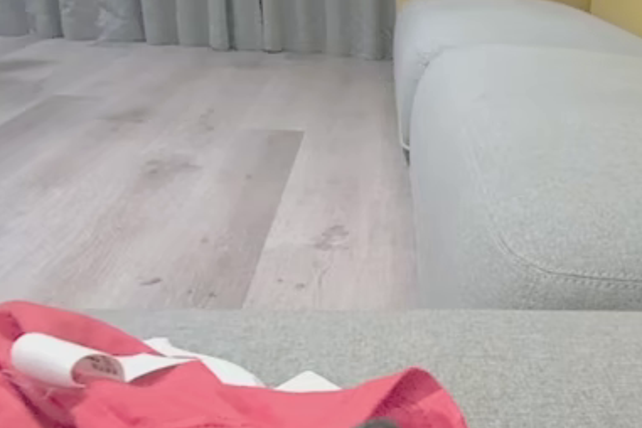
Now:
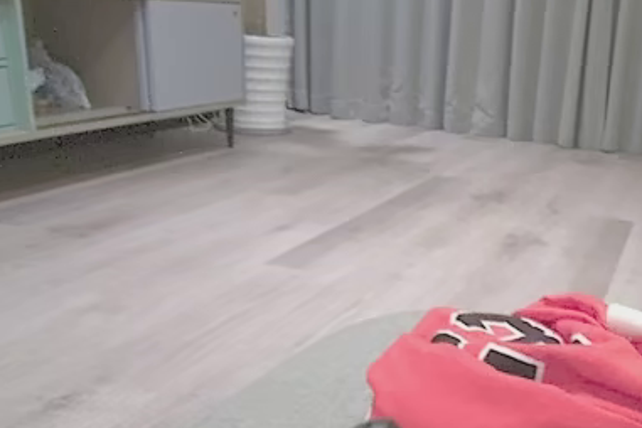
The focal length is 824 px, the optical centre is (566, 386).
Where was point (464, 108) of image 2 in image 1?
[86, 10]
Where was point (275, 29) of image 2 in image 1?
out of view
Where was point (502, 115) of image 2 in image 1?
[136, 16]
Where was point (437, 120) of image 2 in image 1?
[53, 26]
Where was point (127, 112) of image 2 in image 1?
out of view
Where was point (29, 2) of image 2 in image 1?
out of view
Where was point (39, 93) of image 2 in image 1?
out of view
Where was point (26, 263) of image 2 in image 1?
out of view
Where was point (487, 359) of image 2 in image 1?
out of view
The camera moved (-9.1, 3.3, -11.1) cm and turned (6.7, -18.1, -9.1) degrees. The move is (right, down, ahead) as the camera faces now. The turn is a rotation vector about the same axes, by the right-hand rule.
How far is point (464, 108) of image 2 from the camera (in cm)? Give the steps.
In image 1: (86, 10)
Lens distortion: too large to triangulate
Depth by eye ≈ 377.8 cm
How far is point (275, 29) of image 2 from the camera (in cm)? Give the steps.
In image 1: out of view, so can't triangulate
Depth by eye ≈ 366.5 cm
